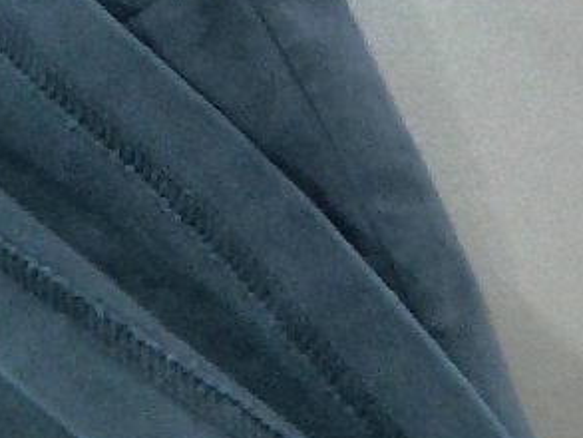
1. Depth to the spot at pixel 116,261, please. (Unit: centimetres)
Relative to the camera, the spot at pixel 116,261 sits at a depth of 18.3 centimetres.
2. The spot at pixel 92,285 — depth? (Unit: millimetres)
The camera sees the spot at pixel 92,285 at a depth of 183 millimetres.
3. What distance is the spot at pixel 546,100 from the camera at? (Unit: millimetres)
The spot at pixel 546,100 lies at roughly 177 millimetres from the camera.
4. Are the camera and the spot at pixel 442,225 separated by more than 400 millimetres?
nope
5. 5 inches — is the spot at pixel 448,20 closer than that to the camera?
nope
